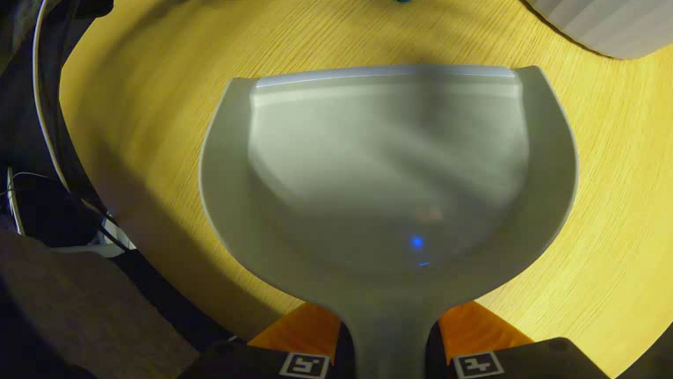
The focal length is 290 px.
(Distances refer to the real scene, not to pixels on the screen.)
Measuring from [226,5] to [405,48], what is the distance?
0.213m

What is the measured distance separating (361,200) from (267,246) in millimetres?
62

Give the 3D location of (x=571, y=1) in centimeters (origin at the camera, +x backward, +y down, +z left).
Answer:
(-9.8, -14.7, -15.6)

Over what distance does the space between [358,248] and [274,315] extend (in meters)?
0.121

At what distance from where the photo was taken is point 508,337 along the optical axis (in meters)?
0.076

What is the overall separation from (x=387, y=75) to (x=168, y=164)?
223 millimetres

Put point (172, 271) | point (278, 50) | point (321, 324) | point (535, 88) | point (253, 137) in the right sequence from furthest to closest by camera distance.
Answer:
point (172, 271) → point (278, 50) → point (253, 137) → point (535, 88) → point (321, 324)

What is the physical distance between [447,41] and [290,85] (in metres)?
0.123

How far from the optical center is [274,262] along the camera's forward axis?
0.139 m

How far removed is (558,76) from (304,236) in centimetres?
22.6

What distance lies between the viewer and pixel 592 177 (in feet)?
0.471

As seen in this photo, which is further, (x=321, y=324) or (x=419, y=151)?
(x=419, y=151)

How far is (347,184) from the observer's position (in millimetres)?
167

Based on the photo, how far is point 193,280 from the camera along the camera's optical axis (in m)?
0.238

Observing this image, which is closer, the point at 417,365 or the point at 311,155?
the point at 417,365

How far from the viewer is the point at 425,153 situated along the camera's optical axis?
0.517ft

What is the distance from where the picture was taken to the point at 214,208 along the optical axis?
0.461ft

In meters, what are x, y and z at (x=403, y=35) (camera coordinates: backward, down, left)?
(-0.181, -0.134, -0.047)

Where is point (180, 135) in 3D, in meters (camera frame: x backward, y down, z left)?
(-0.237, -0.053, 0.153)

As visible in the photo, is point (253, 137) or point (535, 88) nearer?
point (535, 88)

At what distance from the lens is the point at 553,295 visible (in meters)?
0.154

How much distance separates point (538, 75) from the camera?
12.4 cm

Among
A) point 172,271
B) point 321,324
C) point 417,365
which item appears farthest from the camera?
point 172,271
